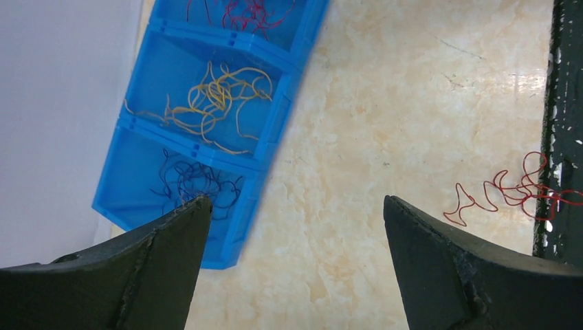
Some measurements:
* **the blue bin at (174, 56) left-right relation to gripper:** left
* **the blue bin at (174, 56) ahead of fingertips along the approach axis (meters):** 0.374
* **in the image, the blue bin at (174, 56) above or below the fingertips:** above
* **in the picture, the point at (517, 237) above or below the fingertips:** below
